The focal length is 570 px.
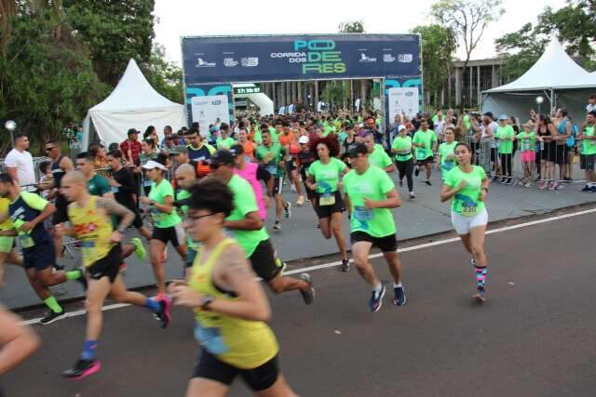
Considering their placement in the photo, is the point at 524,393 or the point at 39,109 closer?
the point at 524,393

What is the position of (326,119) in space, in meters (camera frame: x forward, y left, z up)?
(23.06, -1.14, 3.19)

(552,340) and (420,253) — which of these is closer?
(552,340)

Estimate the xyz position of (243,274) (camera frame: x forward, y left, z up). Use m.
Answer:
(2.79, 0.27, -0.37)

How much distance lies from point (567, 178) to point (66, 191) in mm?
12357

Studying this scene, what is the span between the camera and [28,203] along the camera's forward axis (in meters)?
5.94

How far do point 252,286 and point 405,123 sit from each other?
16.7 meters

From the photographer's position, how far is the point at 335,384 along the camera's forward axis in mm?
4410

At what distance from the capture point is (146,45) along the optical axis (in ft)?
118

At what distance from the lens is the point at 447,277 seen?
23.5 ft

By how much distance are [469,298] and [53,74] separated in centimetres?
1832

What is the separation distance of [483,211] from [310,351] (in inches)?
102

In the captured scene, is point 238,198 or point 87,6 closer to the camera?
point 238,198

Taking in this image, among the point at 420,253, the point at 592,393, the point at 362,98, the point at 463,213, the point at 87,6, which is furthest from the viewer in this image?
the point at 362,98

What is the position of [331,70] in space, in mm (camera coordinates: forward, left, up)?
(20594, -1223, 4626)

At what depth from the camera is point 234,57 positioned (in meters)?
19.0

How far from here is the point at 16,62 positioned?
18.8 meters

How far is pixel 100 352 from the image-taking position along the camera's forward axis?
206 inches

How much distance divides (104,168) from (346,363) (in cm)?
695

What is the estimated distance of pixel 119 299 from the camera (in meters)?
5.29

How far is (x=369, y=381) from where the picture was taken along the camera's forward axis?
14.5 ft

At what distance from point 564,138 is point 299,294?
9319mm

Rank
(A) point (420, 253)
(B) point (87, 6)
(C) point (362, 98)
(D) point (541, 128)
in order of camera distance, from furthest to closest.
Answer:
(C) point (362, 98), (B) point (87, 6), (D) point (541, 128), (A) point (420, 253)
